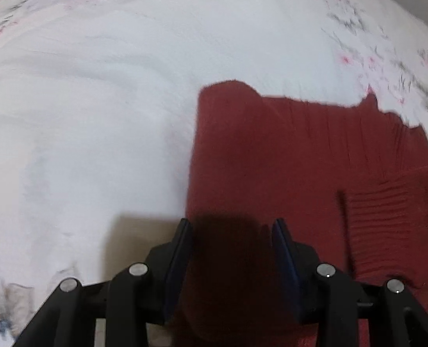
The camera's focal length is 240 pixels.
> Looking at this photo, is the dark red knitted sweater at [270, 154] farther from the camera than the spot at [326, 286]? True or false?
true
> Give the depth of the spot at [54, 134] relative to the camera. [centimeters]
approx. 15.3 cm
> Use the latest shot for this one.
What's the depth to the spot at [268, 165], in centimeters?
approx. 14.4 cm
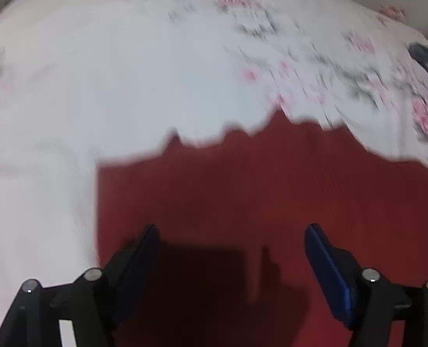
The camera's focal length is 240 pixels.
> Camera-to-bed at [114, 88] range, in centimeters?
approx. 28.7 cm
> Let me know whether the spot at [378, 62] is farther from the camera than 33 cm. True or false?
true
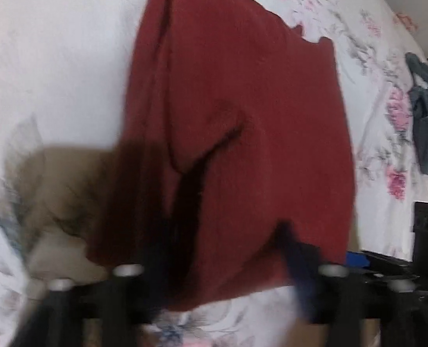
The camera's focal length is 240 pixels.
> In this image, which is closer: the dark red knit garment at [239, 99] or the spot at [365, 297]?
the spot at [365, 297]
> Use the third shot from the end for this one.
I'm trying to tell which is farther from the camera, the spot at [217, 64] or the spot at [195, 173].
the spot at [217, 64]
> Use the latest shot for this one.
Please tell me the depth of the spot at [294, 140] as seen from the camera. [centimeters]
approx. 18.4 cm
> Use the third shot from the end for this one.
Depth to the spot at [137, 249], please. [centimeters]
approx. 14.0 cm
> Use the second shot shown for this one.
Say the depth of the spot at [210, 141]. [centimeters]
approx. 26.7 cm
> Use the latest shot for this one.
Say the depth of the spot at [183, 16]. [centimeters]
approx. 13.4 cm
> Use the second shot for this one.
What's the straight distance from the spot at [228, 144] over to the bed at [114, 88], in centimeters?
approx. 17.3 cm
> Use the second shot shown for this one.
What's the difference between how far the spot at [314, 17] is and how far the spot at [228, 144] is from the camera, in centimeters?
approx. 27.9 cm
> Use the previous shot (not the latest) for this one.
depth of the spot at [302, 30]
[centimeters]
approx. 48.0 cm
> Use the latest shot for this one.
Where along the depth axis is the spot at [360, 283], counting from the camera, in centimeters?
approx. 6.5 cm
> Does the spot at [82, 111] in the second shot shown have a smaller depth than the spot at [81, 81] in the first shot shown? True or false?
false
